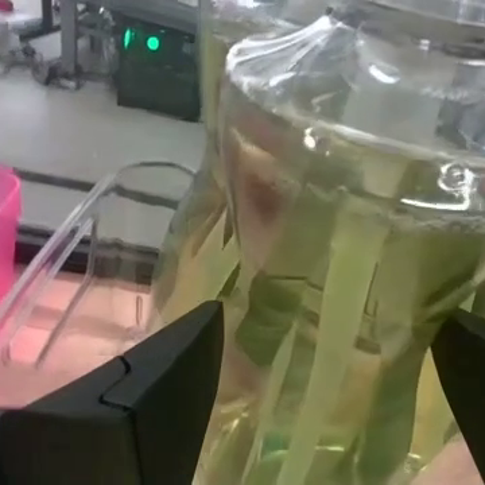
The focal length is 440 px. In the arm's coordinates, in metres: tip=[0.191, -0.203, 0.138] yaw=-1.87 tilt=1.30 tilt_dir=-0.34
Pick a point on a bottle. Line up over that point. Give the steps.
Bottle: at (410, 189)
Spot straight below the gripper: (328, 317)
Error right in the picture ≈ 0.010 m
Error up in the picture ≈ 0.002 m
Picture right, in the arm's axes = (cos(yaw), sin(yaw)) = (cos(-1.87), sin(-1.87)) = (-0.295, -0.956)
Picture up, in the arm's axes = (-sin(yaw), cos(yaw)) = (0.956, -0.295)
Move = error right × picture right + error up × picture up = 0.010 × (-0.295, -0.956) + 0.002 × (0.956, -0.295) = (-0.001, -0.010) m
Target = tip + move = (0.191, -0.203) + (-0.001, -0.010) = (0.190, -0.213) m
Length of the move = √((-0.001)² + (-0.010)²) = 0.010 m
Already lined up (within 0.02 m)? 0.010 < 0.02, so yes
